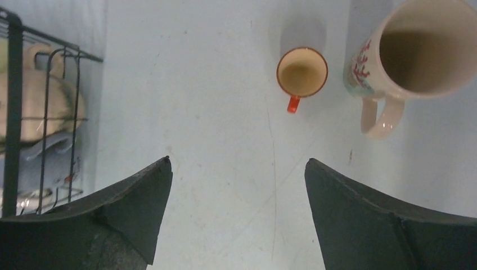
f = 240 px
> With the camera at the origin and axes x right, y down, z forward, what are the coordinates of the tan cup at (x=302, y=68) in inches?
(3.3, -3.5, 12.9)
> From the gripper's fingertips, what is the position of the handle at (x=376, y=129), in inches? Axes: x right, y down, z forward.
(5.5, -0.9, 3.8)
